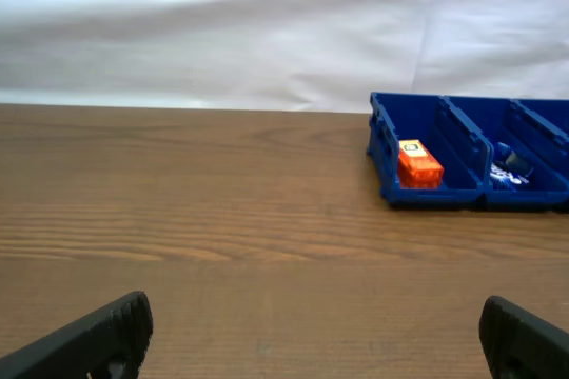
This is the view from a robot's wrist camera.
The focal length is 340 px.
The left-right offset of the orange box at (419, 168) with respect to the end effector is 4.1 inches to the right.
Measured left/right from the fingertips, the blue three-compartment tray at (546, 127) sits 10.0 inches to the right.
Projected onto the approach axis, the distance from the fingertips to the blue three-compartment tray at (546, 127) comes to 13.0 inches.
The axial distance from the jaws to the orange box at (419, 168) is 11.1 inches.
